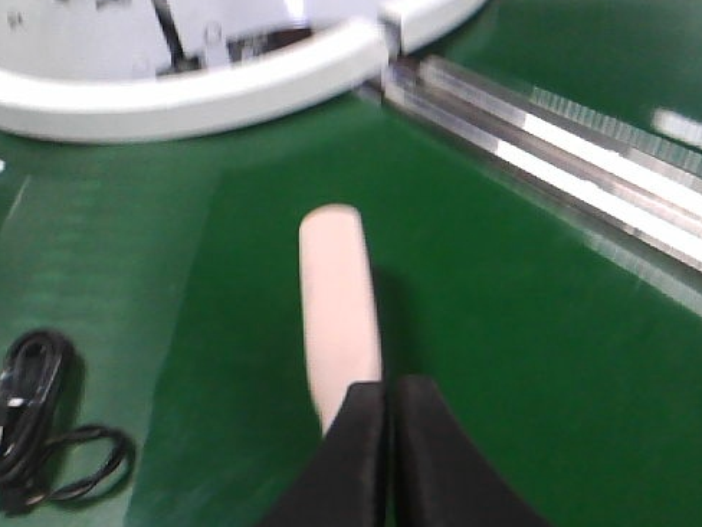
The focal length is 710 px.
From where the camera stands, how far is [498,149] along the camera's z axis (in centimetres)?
55.0

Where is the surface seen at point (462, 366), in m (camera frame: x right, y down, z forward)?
(0.065, 0.060, 0.410)

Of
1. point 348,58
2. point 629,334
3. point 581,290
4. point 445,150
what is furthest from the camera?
point 348,58

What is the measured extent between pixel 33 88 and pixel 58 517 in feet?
1.256

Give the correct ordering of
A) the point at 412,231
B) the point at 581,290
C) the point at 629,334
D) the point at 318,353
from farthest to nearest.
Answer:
the point at 412,231, the point at 581,290, the point at 629,334, the point at 318,353

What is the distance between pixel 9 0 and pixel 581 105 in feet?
2.189

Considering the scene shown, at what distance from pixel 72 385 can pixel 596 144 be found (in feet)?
1.326

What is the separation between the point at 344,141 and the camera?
57.8cm

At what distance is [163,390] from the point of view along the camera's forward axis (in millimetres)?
428

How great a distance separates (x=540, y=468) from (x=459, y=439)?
29.1 cm

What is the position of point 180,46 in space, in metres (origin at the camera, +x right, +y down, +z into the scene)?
(-0.256, -0.328, 1.087)

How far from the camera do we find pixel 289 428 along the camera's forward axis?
1.305ft

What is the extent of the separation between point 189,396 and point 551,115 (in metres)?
0.358

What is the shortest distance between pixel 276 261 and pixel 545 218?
189 millimetres

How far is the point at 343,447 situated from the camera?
0.305 feet

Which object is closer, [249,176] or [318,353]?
[318,353]

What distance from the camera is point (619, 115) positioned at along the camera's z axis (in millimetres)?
561

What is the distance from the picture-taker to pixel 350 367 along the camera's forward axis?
346mm

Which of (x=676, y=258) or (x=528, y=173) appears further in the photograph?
(x=528, y=173)

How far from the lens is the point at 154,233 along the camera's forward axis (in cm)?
52.7

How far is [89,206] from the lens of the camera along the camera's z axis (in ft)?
1.826

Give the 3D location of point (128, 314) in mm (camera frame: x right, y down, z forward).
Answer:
(-145, 33, 474)

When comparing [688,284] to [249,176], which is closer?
[688,284]
